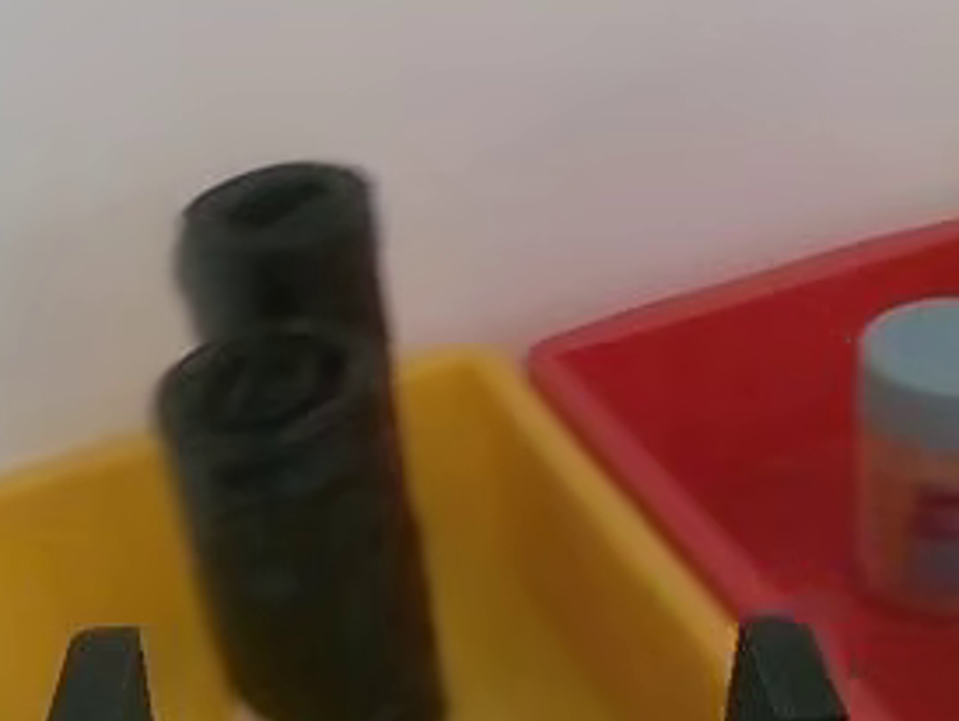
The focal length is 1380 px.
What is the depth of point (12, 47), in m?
0.360
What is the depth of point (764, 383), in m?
0.456
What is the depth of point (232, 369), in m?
0.256
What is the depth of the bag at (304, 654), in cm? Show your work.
Physical size: about 4.2 cm
Edges: (227, 671), (433, 627)
Size in pixels = sqrt((433 - 227)^2 + (671 - 627)^2) = 211 px
Depth = focal length * physical size / size in pixels = 1380 * 4.2 / 211 = 27.5 cm
